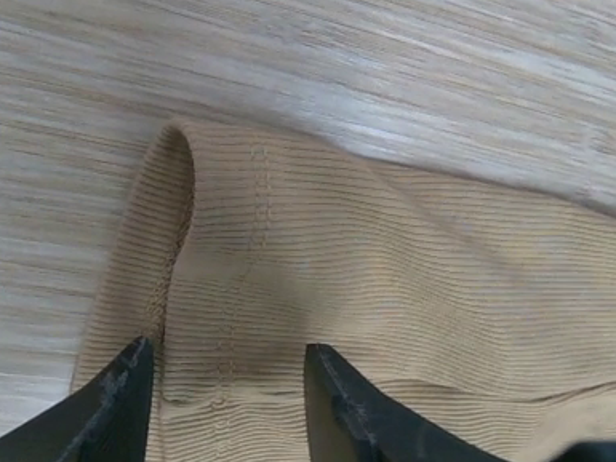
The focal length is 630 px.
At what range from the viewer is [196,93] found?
0.131 meters

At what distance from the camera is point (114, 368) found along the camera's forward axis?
11.8 centimetres

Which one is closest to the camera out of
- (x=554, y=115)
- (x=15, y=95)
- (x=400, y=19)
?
(x=15, y=95)

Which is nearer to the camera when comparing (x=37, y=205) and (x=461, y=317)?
(x=37, y=205)

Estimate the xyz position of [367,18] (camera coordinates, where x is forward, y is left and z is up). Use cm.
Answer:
(13.7, -1.2, 4.4)

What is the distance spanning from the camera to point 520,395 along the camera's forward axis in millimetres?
184

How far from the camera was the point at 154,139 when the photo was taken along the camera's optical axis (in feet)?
0.425

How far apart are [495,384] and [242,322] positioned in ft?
0.252

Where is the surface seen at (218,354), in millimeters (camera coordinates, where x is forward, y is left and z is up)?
(150, 22, -30)

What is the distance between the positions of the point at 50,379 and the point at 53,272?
0.028m

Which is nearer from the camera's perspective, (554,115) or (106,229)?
(106,229)

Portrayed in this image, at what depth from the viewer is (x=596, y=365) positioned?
0.191 meters

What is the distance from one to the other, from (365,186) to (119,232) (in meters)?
0.056

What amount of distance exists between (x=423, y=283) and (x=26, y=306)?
0.094m

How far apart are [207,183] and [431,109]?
55 mm

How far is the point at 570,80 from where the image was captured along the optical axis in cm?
15.8

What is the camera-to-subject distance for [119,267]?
0.446ft

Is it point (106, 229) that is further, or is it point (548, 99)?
point (548, 99)

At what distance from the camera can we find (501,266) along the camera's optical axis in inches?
6.63

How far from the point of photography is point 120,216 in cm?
13.4

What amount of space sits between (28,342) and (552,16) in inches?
5.53

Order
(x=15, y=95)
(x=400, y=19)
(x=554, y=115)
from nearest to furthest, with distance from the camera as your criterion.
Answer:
(x=15, y=95) < (x=400, y=19) < (x=554, y=115)

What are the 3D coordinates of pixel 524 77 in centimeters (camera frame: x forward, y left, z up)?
(15.4, -5.0, 3.5)
